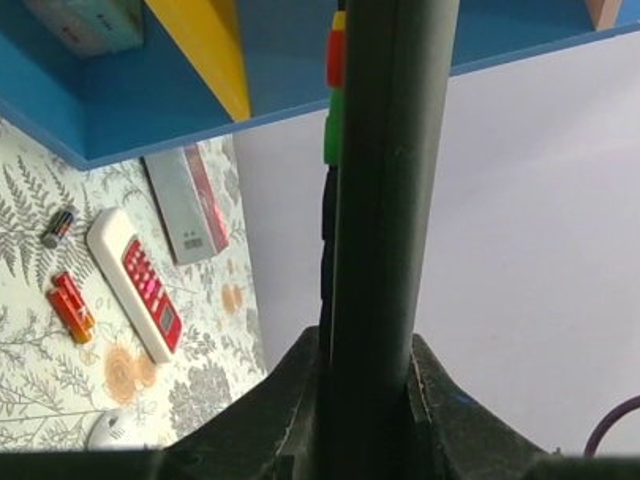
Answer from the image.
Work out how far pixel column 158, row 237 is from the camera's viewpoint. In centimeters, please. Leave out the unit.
60.5
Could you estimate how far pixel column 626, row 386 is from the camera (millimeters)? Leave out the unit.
759
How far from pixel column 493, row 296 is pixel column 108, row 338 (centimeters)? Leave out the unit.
53.6
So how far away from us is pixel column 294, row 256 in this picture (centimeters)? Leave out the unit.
92.1
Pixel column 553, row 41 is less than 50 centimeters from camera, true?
Yes.
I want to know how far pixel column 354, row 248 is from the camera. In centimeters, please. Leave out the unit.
8.5
